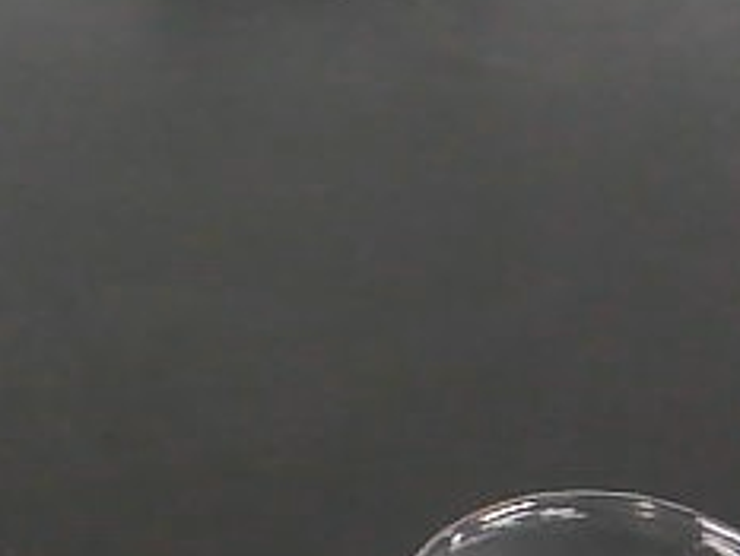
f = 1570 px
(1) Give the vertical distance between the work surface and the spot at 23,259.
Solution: 0.0cm
